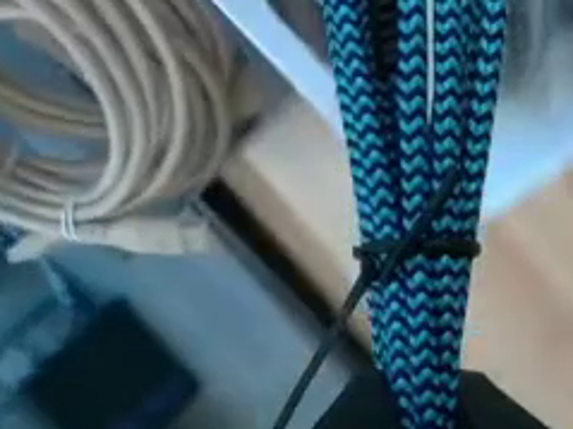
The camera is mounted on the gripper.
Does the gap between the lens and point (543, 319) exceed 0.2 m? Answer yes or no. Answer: Yes
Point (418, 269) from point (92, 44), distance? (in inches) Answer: Roughly 9.0 in in a straight line.
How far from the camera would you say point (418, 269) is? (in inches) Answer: It's 3.5 in away.
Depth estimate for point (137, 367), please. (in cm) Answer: About 299.6 cm.
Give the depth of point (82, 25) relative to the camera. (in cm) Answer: 28.7 cm, roughly.
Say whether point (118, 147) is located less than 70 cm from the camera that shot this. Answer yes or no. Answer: Yes
